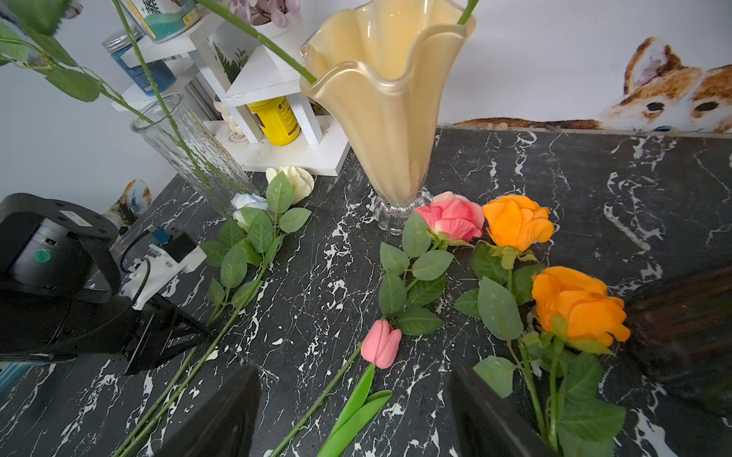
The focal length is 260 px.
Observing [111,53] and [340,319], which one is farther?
[111,53]

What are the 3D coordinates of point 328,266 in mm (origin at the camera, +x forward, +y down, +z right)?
(377, 49, -39)

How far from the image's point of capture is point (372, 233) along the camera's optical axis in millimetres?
386

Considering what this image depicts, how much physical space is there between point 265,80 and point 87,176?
48.3cm

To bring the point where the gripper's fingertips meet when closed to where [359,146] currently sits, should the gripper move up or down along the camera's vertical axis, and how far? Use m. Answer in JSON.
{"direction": "up", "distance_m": 0.130}

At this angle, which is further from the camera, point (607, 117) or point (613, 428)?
point (607, 117)

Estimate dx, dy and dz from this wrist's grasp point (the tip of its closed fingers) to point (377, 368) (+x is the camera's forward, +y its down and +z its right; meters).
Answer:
(0.196, 0.094, 0.020)

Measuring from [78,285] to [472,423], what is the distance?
0.33 m

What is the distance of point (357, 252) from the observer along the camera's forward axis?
0.38 m

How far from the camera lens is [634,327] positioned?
223 millimetres

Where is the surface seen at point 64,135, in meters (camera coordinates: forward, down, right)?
(0.514, -0.180, -0.586)

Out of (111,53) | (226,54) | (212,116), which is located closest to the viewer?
(111,53)

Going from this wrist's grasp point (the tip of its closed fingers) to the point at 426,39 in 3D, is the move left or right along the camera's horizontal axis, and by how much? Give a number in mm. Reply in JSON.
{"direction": "right", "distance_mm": 46}

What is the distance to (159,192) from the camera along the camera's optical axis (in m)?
0.67

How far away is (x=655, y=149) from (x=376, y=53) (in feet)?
1.26

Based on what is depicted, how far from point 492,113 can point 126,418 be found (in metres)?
0.70

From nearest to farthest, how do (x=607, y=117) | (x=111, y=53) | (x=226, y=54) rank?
(x=607, y=117) → (x=111, y=53) → (x=226, y=54)

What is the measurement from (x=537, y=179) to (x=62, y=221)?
0.53 metres

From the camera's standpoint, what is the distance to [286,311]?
0.36 m

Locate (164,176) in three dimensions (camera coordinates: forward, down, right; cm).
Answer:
(67.6, -13.5, -50.4)

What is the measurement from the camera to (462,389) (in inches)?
3.13

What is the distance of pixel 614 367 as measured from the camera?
9.34 inches

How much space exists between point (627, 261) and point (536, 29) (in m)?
0.29

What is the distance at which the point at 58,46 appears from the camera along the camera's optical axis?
11.76 inches

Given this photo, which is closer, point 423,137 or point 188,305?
point 423,137

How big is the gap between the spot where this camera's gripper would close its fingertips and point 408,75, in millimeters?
178

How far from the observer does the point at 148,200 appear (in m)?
0.65
